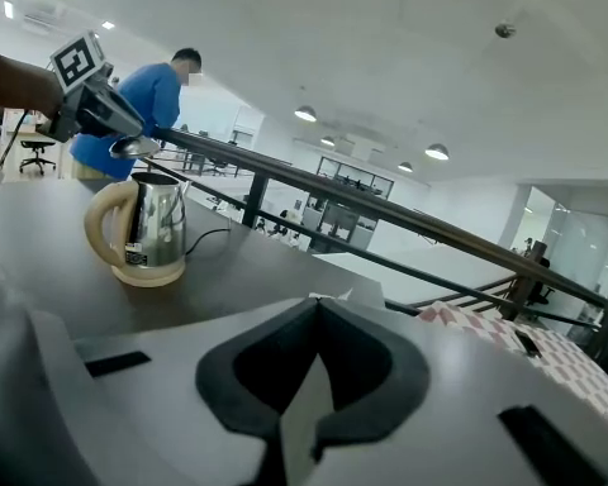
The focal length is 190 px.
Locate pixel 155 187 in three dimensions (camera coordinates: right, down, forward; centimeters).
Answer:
(-25.8, -8.4, 27.8)

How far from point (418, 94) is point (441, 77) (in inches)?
29.16

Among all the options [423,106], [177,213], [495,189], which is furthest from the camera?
[423,106]

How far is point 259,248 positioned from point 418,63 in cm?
399.4

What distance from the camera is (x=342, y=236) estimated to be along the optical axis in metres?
8.399

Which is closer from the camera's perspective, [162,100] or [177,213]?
[177,213]

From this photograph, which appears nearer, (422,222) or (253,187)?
(422,222)

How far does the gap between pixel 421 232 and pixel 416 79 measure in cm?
390.1

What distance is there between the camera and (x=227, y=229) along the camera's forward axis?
2.150 ft

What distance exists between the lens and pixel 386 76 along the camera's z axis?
2.716 metres

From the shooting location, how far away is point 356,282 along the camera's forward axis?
2.012 feet

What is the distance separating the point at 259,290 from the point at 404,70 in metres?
4.250

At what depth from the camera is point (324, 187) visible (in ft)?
2.343

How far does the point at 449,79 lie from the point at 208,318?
4.374 metres

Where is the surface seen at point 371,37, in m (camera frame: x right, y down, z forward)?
(1.062, -3.335, 1.900)

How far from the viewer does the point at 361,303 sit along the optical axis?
51.6 centimetres

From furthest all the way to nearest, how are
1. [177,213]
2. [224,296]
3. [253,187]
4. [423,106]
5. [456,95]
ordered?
[423,106] > [456,95] > [253,187] > [224,296] > [177,213]

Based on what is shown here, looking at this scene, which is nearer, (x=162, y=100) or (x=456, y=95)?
(x=162, y=100)

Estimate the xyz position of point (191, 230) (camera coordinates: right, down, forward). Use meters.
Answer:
(-0.355, -0.028, 0.569)

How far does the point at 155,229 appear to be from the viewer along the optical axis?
0.295 metres

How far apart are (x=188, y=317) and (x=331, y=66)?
469.0cm

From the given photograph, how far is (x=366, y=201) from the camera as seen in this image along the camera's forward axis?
0.683 meters

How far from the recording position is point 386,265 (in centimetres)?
76.3
